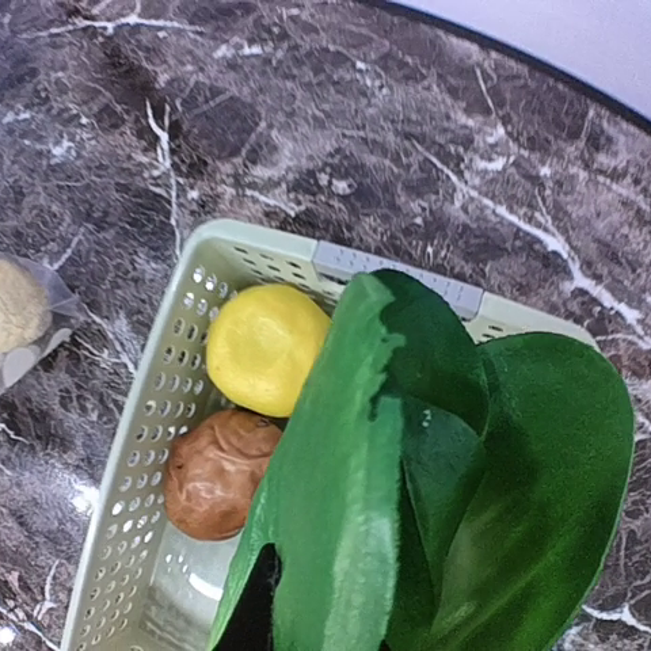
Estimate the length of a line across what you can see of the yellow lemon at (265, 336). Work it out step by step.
Real span ≈ 6.8 cm
Edges: (236, 402), (289, 286)
Apparent span = √((289 - 236)² + (402 - 286)²) = 128 px
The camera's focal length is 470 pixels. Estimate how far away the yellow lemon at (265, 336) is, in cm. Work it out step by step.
Distance = focal length · real span / apparent span = 470 · 6.8 / 128 = 25.0 cm
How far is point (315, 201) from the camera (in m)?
0.31
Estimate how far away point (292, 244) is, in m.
0.22
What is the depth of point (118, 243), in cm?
33.4
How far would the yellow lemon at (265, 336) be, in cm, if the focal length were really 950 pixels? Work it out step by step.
Distance = focal length · real span / apparent span = 950 · 6.8 / 128 = 50.5 cm
